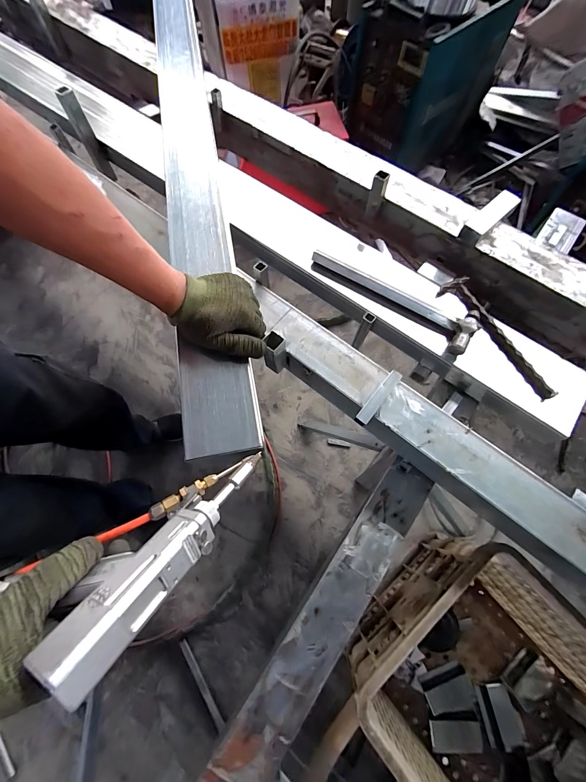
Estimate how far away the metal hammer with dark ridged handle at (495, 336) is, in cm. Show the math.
Edge pixels: (445, 283), (556, 392)
Actual span across the view ≈ 29.2 cm
Span in pixels = √((556 − 445)² + (392 − 283)²) = 156 px
Focal length ≈ 310 px
Distance = focal length × actual span / span in pixels = 310 × 29.2 / 156 = 58.0 cm
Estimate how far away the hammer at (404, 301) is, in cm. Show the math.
Edge pixels: (316, 251), (467, 346)
Actual span across the view ≈ 35.8 cm
Span in pixels = √((467 − 316)² + (346 − 251)²) = 178 px
Distance = focal length × actual span / span in pixels = 310 × 35.8 / 178 = 62.3 cm
